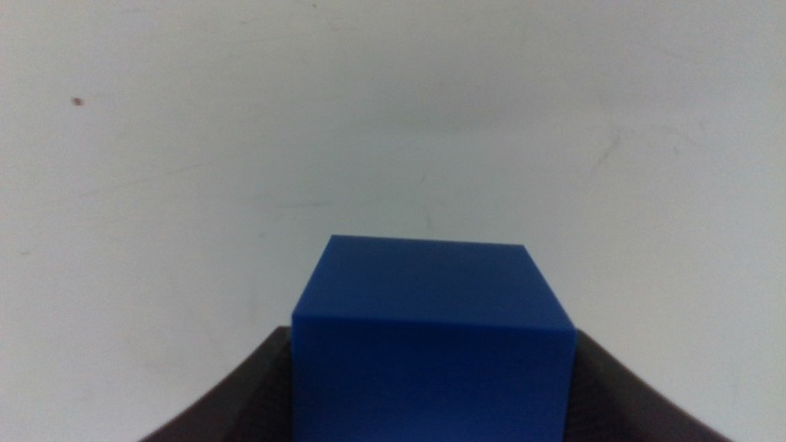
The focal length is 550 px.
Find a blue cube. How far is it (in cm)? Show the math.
Pixel: (435, 330)
Edge pixels: (291, 338), (575, 338)
Size in the image = 575 - 291 = 284 px
Physical size ≈ 5.2 cm
Distance from the camera = focal length * physical size / size in the image = 550 * 5.2 / 284 = 10.1 cm
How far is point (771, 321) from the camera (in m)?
0.24
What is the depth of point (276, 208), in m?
0.23
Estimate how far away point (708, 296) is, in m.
0.24
